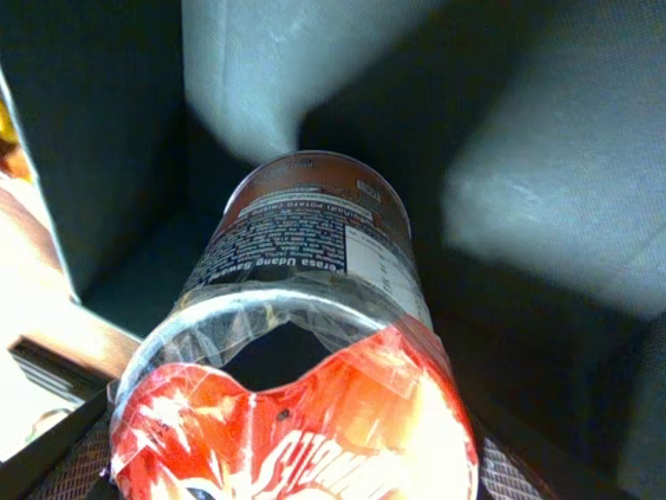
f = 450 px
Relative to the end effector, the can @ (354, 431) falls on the right.
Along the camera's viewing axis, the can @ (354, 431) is 7 centimeters out.
